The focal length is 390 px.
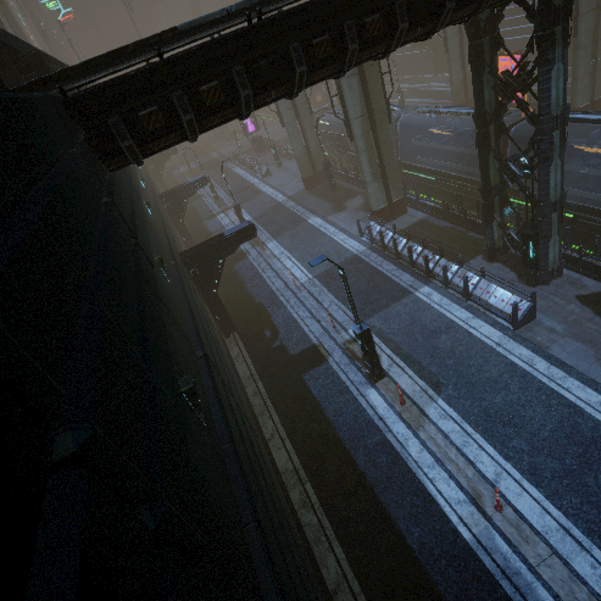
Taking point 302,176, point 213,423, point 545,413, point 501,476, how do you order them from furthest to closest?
1. point 302,176
2. point 545,413
3. point 501,476
4. point 213,423

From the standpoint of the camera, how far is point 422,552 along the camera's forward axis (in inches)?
404

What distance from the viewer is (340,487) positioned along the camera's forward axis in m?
12.1

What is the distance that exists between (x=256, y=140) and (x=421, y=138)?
26.7 metres

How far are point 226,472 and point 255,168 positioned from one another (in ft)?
128

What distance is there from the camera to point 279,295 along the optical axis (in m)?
21.1

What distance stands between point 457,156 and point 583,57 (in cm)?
1013

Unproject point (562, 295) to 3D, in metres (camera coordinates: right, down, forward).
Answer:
(9.89, -0.24, 15.11)

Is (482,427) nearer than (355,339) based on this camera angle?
Yes

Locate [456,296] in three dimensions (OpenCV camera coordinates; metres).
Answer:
(6.59, -0.22, 16.83)

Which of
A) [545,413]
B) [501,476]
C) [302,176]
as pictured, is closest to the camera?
[501,476]

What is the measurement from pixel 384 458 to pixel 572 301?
30.1 ft

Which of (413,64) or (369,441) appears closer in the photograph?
(369,441)

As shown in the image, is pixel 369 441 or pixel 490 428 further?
pixel 369 441

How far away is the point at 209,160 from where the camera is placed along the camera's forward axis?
5365cm

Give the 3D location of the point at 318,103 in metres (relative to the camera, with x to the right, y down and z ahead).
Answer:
(2.67, -29.88, 56.81)

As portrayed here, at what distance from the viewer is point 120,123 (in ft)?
23.7

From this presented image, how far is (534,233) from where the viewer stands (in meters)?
14.5

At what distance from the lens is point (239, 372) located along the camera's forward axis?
57.1ft

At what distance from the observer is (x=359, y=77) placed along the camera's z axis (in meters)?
18.7

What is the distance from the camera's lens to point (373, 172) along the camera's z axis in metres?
21.5

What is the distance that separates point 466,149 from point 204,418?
19.3 metres

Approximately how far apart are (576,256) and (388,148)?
10.6 metres
